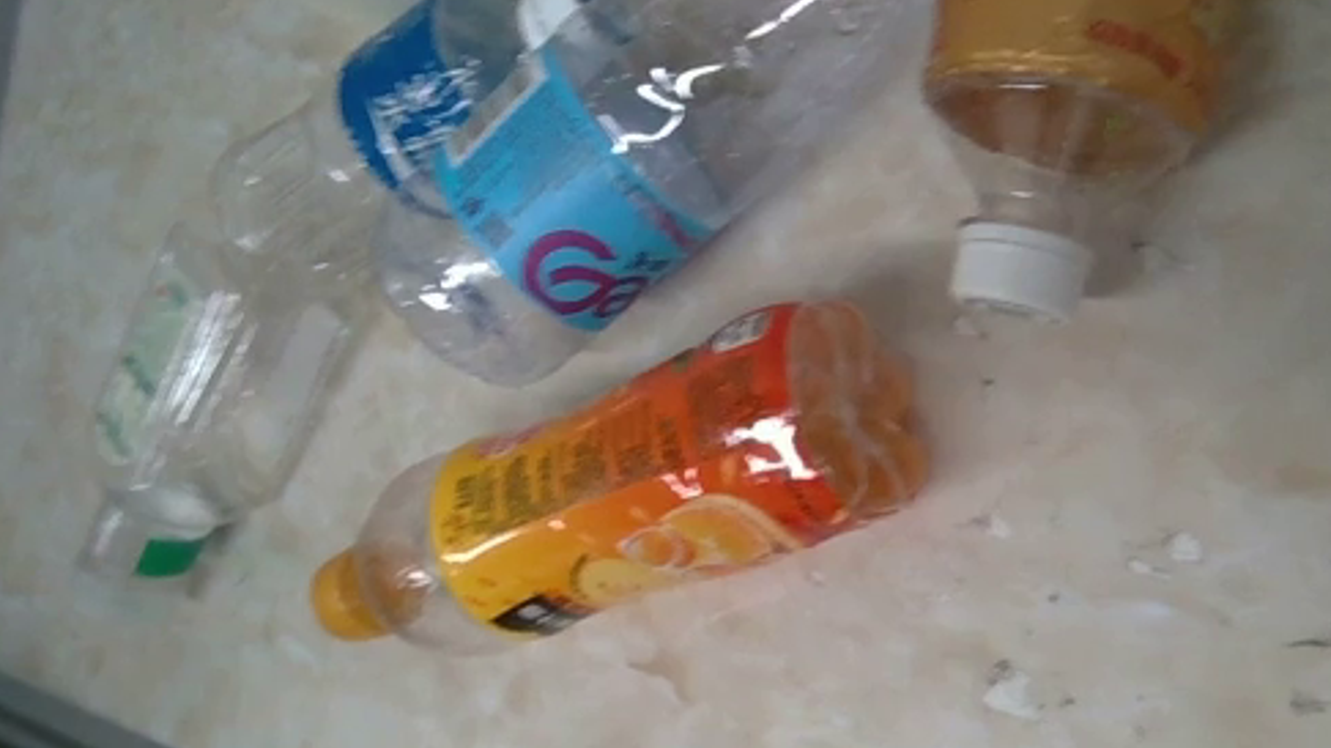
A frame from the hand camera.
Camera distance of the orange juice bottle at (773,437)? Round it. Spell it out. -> Twenty-four centimetres
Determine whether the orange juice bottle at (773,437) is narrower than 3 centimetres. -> No
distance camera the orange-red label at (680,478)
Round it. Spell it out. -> Twenty-six centimetres
